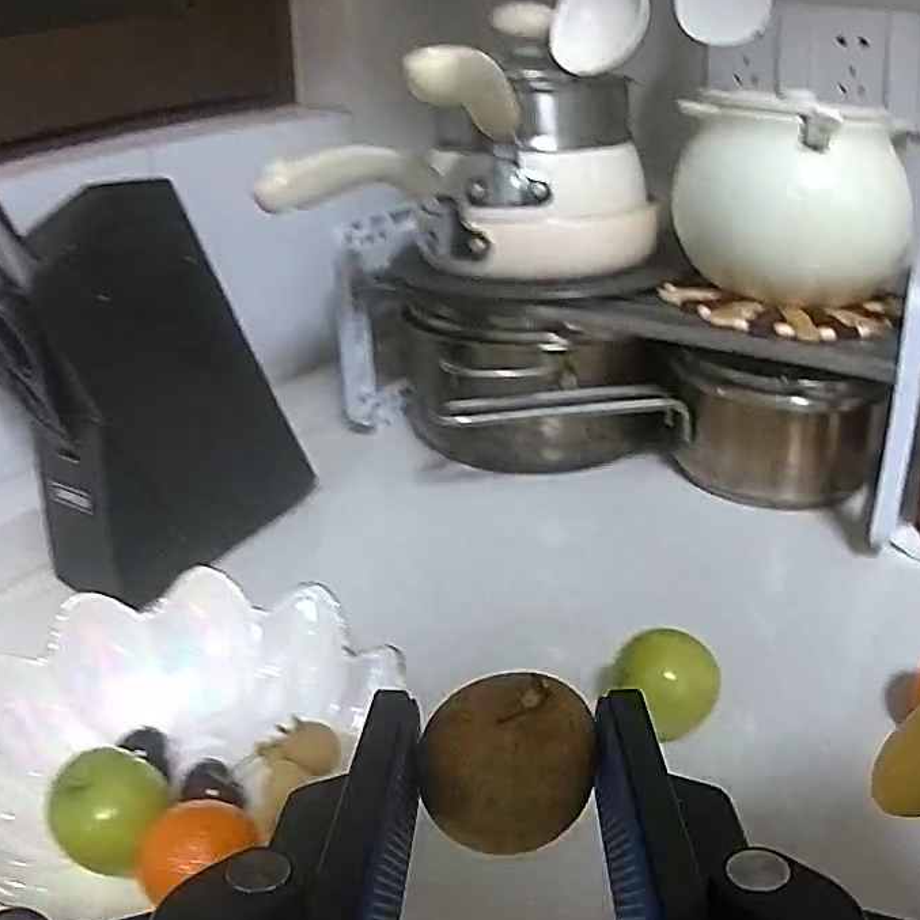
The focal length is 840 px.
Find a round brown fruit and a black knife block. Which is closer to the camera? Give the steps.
Round brown fruit: at (511, 760), depth: about 10.7 cm
Black knife block: at (178, 460), depth: about 45.0 cm
Compare the depths: 10.7 < 45.0
Answer: round brown fruit
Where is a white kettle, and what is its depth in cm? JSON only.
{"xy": [790, 190], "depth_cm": 43.9}
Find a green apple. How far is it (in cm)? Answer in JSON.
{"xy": [103, 798], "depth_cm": 26.7}
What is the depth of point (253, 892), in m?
0.07
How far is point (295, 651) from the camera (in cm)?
35.1
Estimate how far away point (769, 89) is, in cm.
55.1
